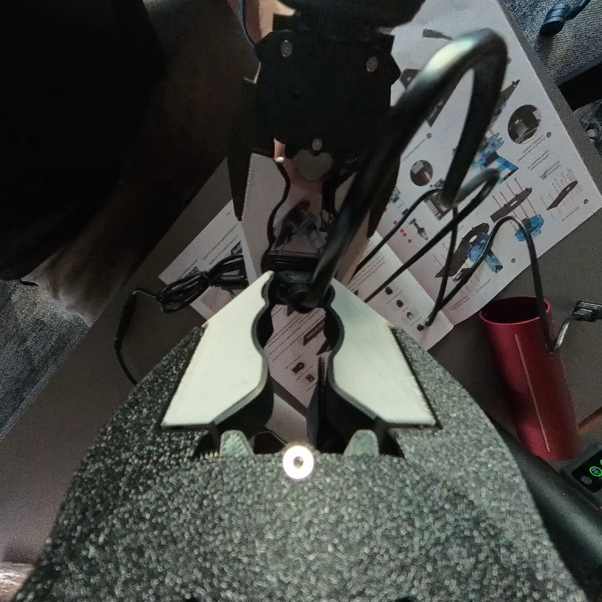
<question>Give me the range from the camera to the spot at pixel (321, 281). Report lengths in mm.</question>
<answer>101 mm</answer>
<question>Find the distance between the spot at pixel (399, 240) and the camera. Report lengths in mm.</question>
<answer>282 mm</answer>
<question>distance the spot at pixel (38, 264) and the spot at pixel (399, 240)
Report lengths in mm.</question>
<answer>504 mm</answer>
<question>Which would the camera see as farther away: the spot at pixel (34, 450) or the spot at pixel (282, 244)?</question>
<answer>The spot at pixel (34, 450)</answer>
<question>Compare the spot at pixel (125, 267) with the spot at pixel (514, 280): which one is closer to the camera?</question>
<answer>The spot at pixel (514, 280)</answer>
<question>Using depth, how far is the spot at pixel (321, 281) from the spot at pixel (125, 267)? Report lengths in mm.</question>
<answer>402 mm</answer>
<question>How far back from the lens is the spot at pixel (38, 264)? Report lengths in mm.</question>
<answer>371 mm</answer>
